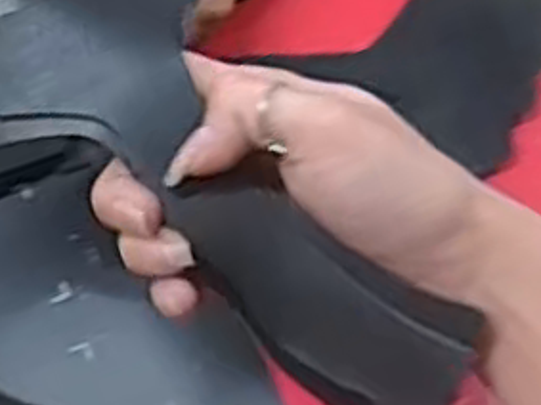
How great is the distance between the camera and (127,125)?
1.179ft

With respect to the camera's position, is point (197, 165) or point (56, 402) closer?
point (197, 165)

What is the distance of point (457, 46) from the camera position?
48.8cm

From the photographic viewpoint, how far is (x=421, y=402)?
1.188ft

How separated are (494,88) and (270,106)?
0.175 metres

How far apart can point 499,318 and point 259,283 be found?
0.242 feet

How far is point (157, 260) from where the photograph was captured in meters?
0.350

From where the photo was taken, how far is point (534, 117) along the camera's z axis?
0.485 meters

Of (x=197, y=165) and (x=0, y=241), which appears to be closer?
(x=197, y=165)

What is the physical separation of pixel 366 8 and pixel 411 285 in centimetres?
17.8

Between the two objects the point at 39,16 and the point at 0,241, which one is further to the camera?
the point at 0,241

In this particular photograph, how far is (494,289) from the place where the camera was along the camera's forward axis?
347mm

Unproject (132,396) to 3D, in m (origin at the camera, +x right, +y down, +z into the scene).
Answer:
(-0.049, 0.069, 0.419)

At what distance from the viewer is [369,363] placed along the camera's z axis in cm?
36.4

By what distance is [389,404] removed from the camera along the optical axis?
363mm

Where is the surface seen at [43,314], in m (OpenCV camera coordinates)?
(-0.084, 0.041, 0.433)

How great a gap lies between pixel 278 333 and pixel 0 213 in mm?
141

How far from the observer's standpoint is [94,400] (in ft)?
1.369

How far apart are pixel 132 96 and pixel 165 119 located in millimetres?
13

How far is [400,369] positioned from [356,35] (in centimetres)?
17.5

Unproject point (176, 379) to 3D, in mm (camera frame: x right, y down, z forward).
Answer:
(-34, 64, 423)
